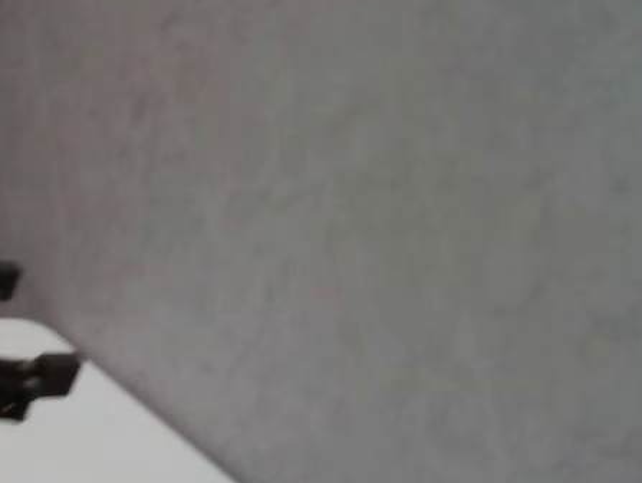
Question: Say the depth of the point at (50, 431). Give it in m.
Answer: I'd say 0.667 m.

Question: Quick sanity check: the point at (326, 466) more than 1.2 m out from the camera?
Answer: nope

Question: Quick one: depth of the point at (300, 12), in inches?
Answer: Its depth is about 27.3 in.

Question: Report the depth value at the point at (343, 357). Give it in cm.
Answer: Approximately 70.4 cm.

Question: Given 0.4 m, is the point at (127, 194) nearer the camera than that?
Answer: nope

